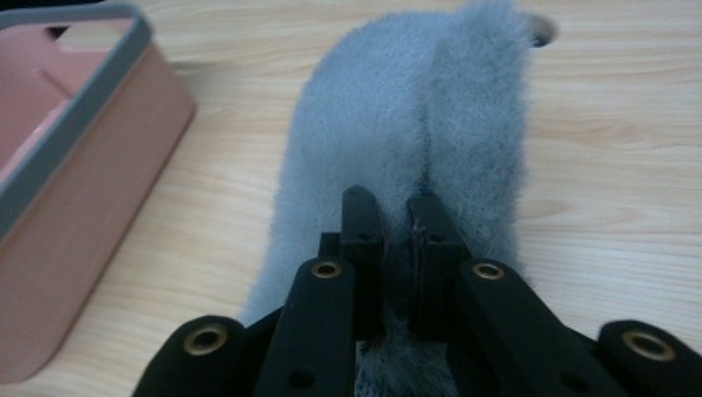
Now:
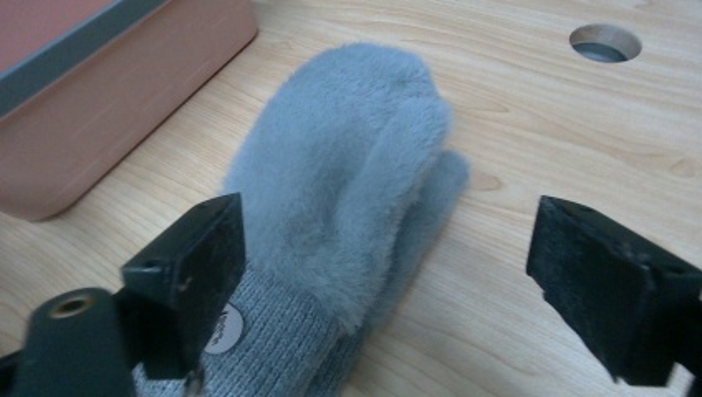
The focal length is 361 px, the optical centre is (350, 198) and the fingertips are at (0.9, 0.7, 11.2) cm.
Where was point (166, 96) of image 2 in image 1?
[124, 204]
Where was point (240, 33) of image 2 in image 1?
[180, 115]
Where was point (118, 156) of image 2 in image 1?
[92, 280]
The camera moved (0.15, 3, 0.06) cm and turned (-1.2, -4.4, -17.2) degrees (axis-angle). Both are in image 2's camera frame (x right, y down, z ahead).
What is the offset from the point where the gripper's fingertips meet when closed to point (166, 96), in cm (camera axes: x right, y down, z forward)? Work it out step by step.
Match in image 1: (124, 204)
Lens distortion: small
With the camera's turn undone = (124, 204) rotated by (1.2, 4.4, 17.2) degrees = (169, 136)
Shift in y = 136 − 96 = 40 px
Pixels from centre = 136 − 198 = -62 px
Depth = (focal length × move down − pixels from centre × move ahead) / shift = (361 × 3 − (-62) × 0.06) / 40 = (1083 − (-3.72)) / 40 = 1086.72 / 40 = 27.2 cm
Right of the camera = (x − centre x) × depth / focal length = (166 − 350) × 27.2 / 361 = -13.9 cm
Down from the camera = (y − centre y) × depth / focal length = (96 − 198) × 27.2 / 361 = -7.7 cm
Offset = (right, down, depth) − fingertips = (-13.9, -7.7, 27.2) − (0.9, 0.7, 11.2) = (-14.8, -8.4, 16.0) cm
Would closing now pinch that exact spot? no
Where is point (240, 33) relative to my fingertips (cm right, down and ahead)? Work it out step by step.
Match in image 1: (180, 115)
Lens distortion: small
With the camera's turn undone = (180, 115) rotated by (1.2, 4.4, 17.2) degrees = (243, 68)
Shift in y = 68 − 33 = 35 px
Pixels from centre = 68 − 198 = -130 px
Depth = (focal length × move down − pixels from centre × move ahead) / shift = (361 × 3 − (-130) × 0.06) / 35 = (1083 − (-7.8)) / 35 = 1090.8 / 35 = 31.2 cm
Right of the camera = (x − centre x) × depth / focal length = (240 − 350) × 31.2 / 361 = -9.5 cm
Down from the camera = (y − centre y) × depth / focal length = (33 − 198) × 31.2 / 361 = -14.3 cm
Offset = (right, down, depth) − fingertips = (-9.5, -14.3, 31.2) − (0.9, 0.7, 11.2) = (-10.4, -15.0, 20.0) cm
Would closing now pinch that exact spot? no
